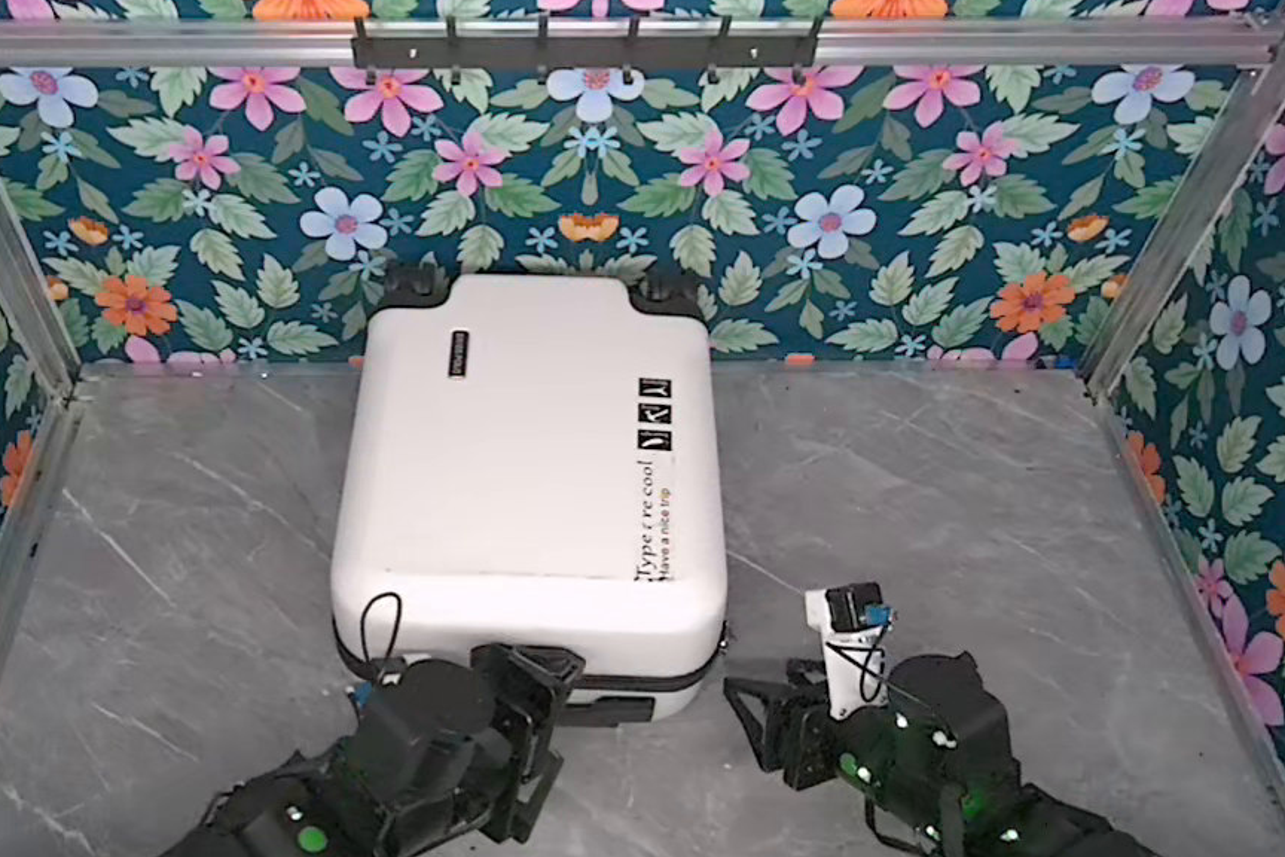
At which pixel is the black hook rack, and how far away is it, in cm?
(449, 51), 93.3 cm
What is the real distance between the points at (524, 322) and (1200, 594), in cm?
73.4
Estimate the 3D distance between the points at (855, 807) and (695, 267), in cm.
56.4
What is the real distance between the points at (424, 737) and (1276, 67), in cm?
93.9
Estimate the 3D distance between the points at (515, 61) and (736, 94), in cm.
21.7
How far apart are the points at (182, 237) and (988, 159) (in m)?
0.806
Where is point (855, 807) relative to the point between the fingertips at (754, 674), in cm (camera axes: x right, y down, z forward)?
9.4, 11.9, 4.5
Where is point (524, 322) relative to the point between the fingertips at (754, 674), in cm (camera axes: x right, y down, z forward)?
-18.3, -29.1, 9.1
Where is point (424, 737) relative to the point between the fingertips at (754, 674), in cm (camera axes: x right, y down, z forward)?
-23.5, -1.9, -27.9
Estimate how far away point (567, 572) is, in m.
0.806
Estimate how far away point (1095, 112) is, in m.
1.016
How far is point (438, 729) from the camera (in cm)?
58.5
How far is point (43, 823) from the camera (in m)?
0.900
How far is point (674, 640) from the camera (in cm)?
82.2
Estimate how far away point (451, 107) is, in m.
1.012
